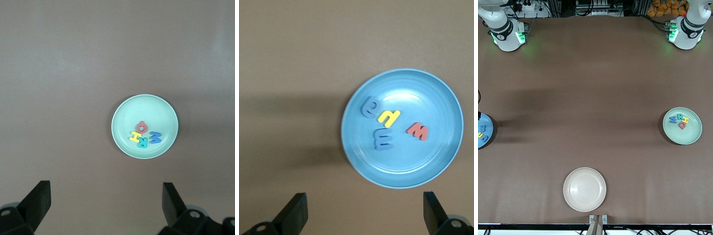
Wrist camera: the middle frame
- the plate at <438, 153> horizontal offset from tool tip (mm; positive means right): 116
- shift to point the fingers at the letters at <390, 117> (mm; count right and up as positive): [32, 51]
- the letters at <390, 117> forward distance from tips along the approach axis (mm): 162
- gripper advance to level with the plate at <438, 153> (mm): 177
